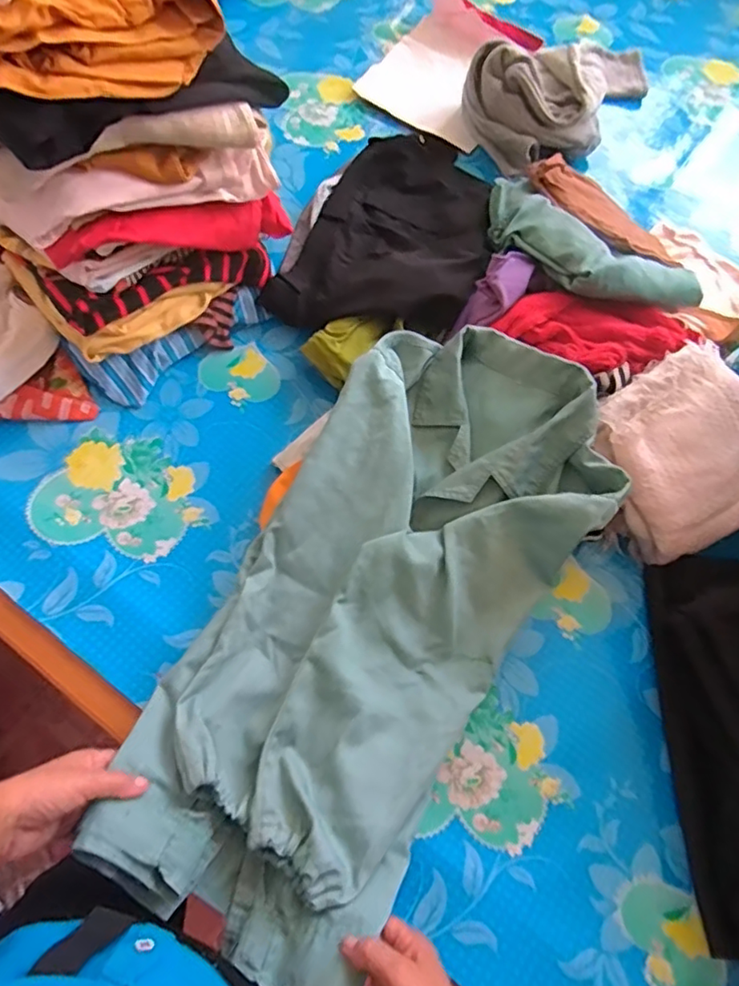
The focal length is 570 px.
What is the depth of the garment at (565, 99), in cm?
92.1
